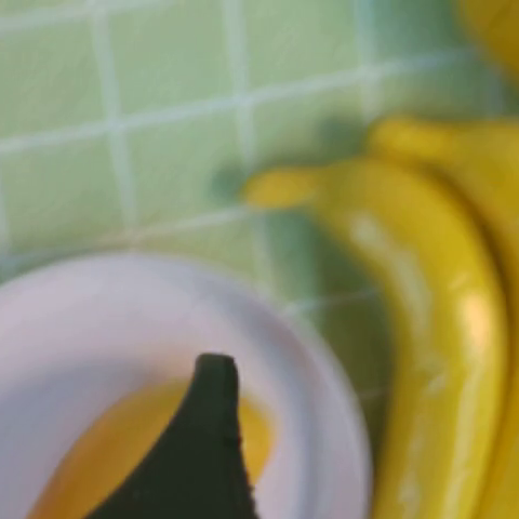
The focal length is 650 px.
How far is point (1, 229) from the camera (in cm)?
24.4
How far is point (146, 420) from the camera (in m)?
0.23
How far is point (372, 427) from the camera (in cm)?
25.9
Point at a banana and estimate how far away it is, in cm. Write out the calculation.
Position in the image: (397, 218)
Endpoints: (342, 163), (477, 498)
Size in the image = √((477 - 342)² + (498 - 163)²) = 361 px
True size ≈ 12.5 cm
Distance from the camera = focal length × true size / size in the image = 650 × 12.5 / 361 = 22.5 cm
